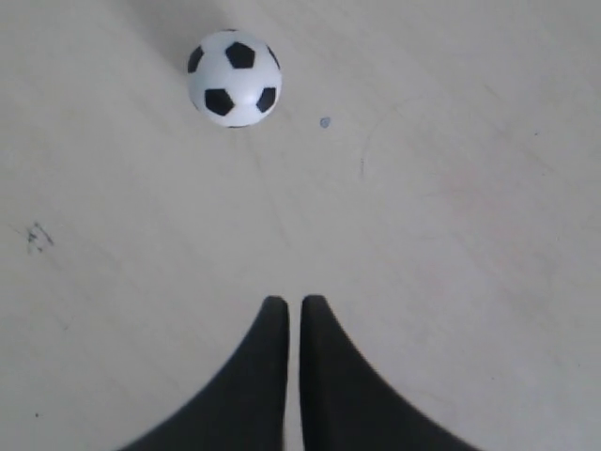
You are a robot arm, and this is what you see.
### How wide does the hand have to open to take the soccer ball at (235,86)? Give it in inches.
About 1.3 in.

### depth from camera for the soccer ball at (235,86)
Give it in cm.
About 15.9 cm.

